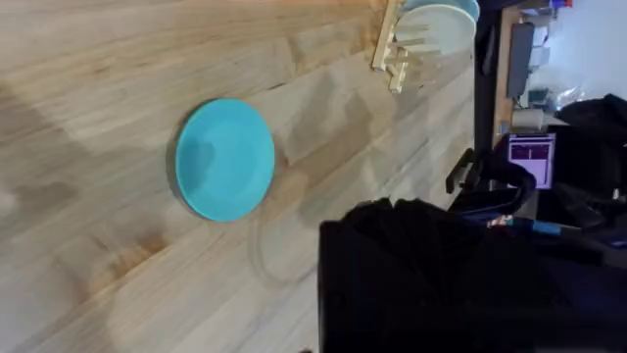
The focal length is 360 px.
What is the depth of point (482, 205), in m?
1.441
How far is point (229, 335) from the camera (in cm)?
37.4
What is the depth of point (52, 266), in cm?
24.1
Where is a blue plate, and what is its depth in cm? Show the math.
Position in the image: (225, 146)
Edges: (224, 99), (224, 221)
Span in the image = 221 - 99 = 122 px
Actual span ≈ 11.4 cm
Depth = focal length * actual span / span in the image = 360 * 11.4 / 122 = 33.6 cm
